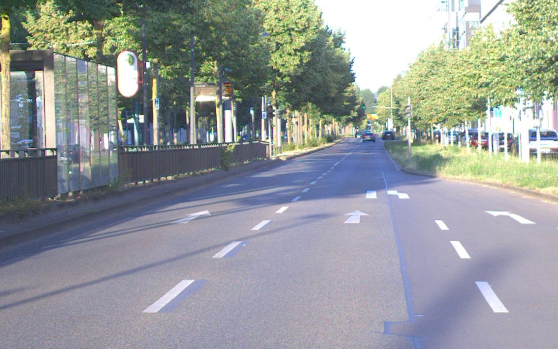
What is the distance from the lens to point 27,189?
26.4 metres

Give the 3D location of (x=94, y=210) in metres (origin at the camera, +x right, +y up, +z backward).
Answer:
(-3.10, -0.61, -28.53)

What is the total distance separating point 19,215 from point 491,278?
9.81m

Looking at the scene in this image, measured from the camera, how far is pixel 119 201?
32512 mm

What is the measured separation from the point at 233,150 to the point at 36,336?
48.5 m

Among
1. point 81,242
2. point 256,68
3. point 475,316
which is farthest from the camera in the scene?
point 256,68

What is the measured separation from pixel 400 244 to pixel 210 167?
31207mm

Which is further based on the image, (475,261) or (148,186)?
(148,186)

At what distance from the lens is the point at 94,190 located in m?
32.4

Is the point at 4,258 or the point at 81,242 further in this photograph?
the point at 81,242

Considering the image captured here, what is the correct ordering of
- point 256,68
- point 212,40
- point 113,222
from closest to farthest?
point 113,222
point 212,40
point 256,68

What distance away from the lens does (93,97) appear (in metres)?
32.6

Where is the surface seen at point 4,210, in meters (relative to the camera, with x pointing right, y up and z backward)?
(-3.99, -0.52, -24.70)

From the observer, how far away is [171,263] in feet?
62.3

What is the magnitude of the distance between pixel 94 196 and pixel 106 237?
8.06m

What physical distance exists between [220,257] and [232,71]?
4921cm

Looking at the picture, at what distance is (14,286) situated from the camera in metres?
16.4

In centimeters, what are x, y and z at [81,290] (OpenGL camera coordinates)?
(-186, -108, -1590)

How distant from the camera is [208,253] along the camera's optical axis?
67.8ft

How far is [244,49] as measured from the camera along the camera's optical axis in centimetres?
5754

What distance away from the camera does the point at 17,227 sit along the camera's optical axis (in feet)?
79.7

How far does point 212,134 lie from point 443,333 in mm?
46244

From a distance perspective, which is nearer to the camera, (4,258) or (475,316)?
(475,316)
